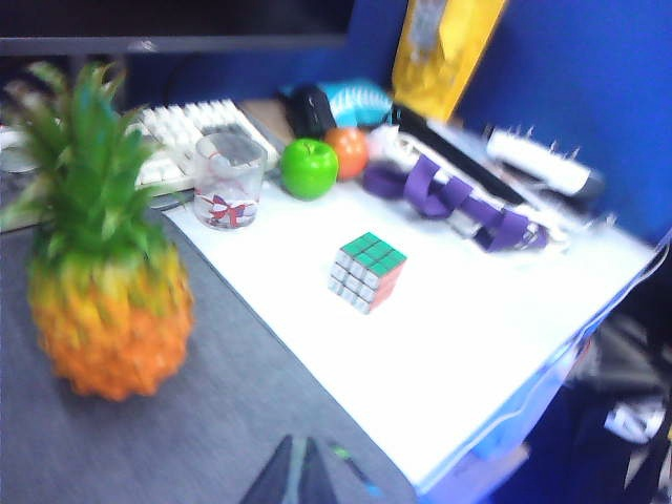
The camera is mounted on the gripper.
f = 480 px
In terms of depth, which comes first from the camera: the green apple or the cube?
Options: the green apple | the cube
the cube
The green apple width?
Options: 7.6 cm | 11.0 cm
7.6 cm
